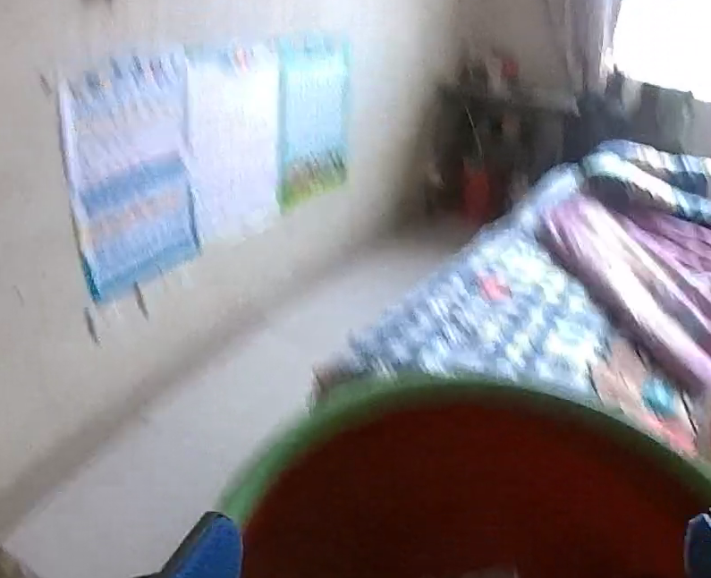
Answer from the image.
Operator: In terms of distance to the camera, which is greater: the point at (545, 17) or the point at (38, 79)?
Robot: point at (545, 17)
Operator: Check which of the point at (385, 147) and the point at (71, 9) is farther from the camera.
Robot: point at (385, 147)
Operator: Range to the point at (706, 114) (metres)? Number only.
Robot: 2.29
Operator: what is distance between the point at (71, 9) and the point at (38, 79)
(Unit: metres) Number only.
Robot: 0.17
